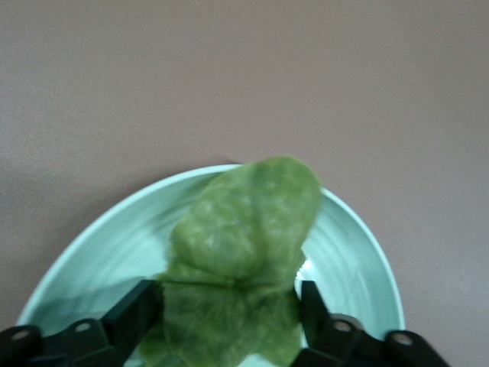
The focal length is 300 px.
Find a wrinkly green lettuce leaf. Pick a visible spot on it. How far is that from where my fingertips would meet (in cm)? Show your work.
Where the fingertips would meet: at (228, 298), depth: about 16.4 cm
Wrinkly green lettuce leaf: at (237, 256), depth: about 13.5 cm
Ahead = object depth - fingertip depth = 13.5 - 16.4 = -2.9 cm
Right of the fingertips: about 0.6 cm
Down from the fingertips: about -3.1 cm
Total distance = sqrt(ahead^2 + right^2 + down^2) = sqrt((-2.9)^2 + 0.6^2 + (-3.1)^2) = 4.3 cm
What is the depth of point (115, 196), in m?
0.145
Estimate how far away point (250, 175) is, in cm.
13.9
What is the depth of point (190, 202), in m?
0.156
